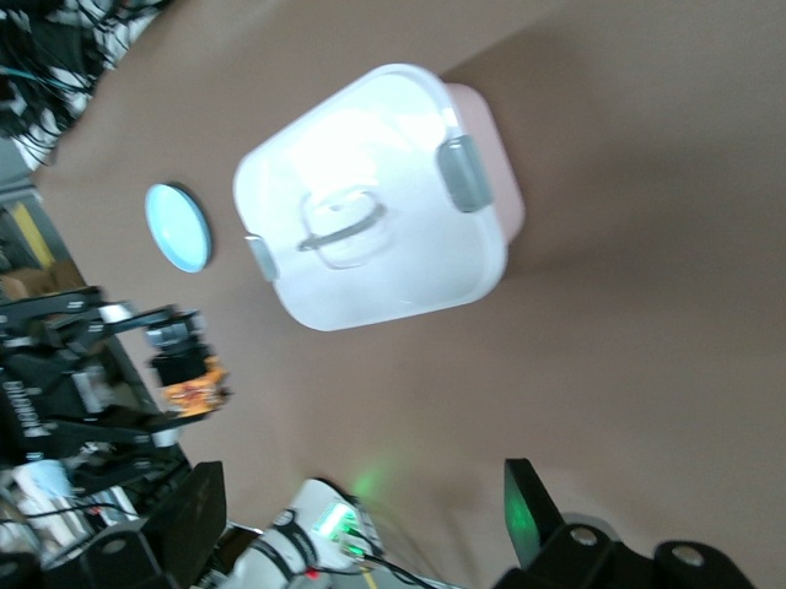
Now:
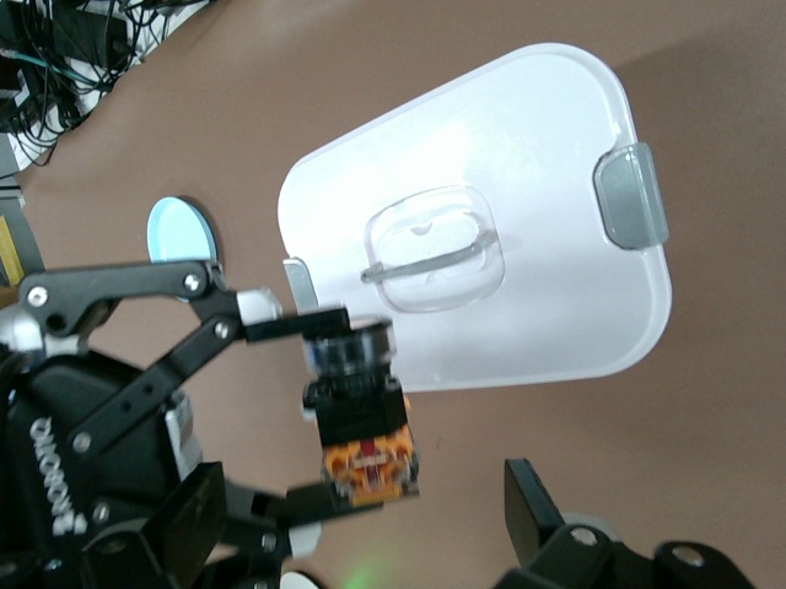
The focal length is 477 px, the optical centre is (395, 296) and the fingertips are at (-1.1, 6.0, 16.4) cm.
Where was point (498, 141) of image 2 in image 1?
[373, 139]
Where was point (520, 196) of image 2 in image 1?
[394, 179]
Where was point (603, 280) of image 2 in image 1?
[455, 235]
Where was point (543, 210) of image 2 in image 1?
[410, 188]
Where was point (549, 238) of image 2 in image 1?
[418, 208]
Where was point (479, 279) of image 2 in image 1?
[382, 240]
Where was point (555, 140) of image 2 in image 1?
[408, 137]
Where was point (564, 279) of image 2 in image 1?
[431, 236]
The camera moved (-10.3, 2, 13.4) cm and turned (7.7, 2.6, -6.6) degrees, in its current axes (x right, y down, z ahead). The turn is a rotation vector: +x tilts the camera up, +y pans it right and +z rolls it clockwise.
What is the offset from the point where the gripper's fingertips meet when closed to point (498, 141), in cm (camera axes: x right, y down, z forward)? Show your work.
Same point in image 1: (373, 139)
Lens distortion: small
Without the rotation = (373, 139) rotated by (-7.7, -2.6, 6.6) degrees = (366, 204)
Parallax in x = 366 - 498 = -132 px
Pixels from centre = 366 - 395 = -29 px
Depth = (focal length × move right - pixels from centre × move ahead) / parallax = (477 × (-10.3) - (-29) × 13.4) / (-132) = (-4913.1 - (-388.6)) / (-132) = -4524.5 / (-132) = 34.3 cm
Right of the camera = (x - centre x) × depth / focal length = (498 - 395) × 34.3 / 477 = 7.4 cm
Down from the camera = (y - centre y) × depth / focal length = (141 - 296) × 34.3 / 477 = -11.1 cm
From the fingertips = (right, down, depth) - fingertips = (7.4, -11.1, 34.3) - (-1.1, 6.0, 16.4) = (8.5, -17.1, 17.9) cm
Would closing now pinch that exact spot? no
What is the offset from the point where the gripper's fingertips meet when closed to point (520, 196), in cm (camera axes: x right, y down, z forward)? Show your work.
Same point in image 1: (394, 179)
Lens distortion: small
Without the rotation = (394, 179) rotated by (-7.7, -2.6, 6.6) degrees = (382, 244)
Parallax in x = 382 - 520 = -138 px
Pixels from centre = 382 - 395 = -13 px
Depth = (focal length × move right - pixels from centre × move ahead) / parallax = (477 × (-10.3) - (-13) × 13.4) / (-138) = (-4913.1 - (-174.2)) / (-138) = -4738.9 / (-138) = 34.3 cm
Right of the camera = (x - centre x) × depth / focal length = (520 - 395) × 34.3 / 477 = 9.0 cm
Down from the camera = (y - centre y) × depth / focal length = (196 - 296) × 34.3 / 477 = -7.2 cm
From the fingertips = (right, down, depth) - fingertips = (9.0, -7.2, 34.3) - (-1.1, 6.0, 16.4) = (10.1, -13.2, 17.9) cm
Would closing now pinch that exact spot? no
